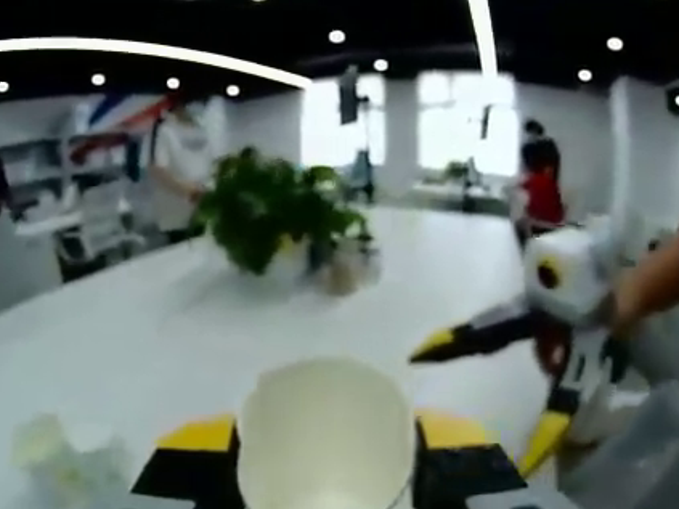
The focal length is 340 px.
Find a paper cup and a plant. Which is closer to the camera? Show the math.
Paper cup: pixel (326, 424), depth ~ 11.4 cm
Plant: pixel (262, 206), depth ~ 63.3 cm
Depths: 11.4 < 63.3
Answer: paper cup
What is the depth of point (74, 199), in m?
3.220
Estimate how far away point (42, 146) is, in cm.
340.2
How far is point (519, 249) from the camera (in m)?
1.052
